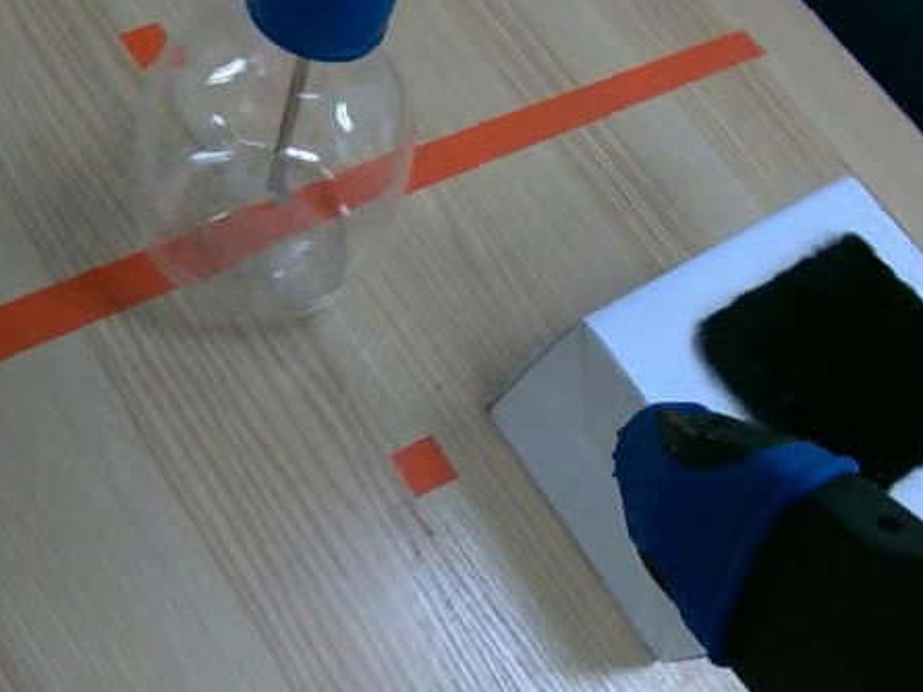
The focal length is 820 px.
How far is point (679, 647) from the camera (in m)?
0.286
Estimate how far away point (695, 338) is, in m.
0.261
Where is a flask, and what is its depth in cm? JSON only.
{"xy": [274, 135], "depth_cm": 23.6}
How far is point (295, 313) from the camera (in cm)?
30.3
